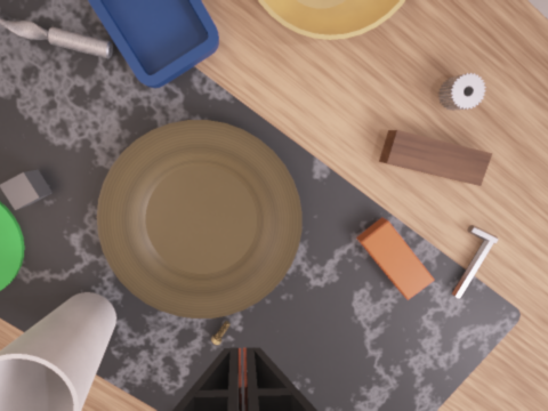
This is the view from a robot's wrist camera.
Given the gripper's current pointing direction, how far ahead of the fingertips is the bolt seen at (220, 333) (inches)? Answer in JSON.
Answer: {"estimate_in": 8.6}
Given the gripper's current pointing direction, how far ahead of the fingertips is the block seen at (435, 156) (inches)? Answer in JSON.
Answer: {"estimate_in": 8.4}
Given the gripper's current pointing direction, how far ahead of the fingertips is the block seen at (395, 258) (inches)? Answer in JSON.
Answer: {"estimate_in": 8.5}
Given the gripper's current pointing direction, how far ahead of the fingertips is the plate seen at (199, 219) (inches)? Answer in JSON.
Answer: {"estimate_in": 8.8}
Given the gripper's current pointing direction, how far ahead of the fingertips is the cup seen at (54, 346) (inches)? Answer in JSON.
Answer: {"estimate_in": 5.2}
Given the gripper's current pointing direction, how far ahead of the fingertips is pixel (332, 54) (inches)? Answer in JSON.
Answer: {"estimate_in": 9.1}
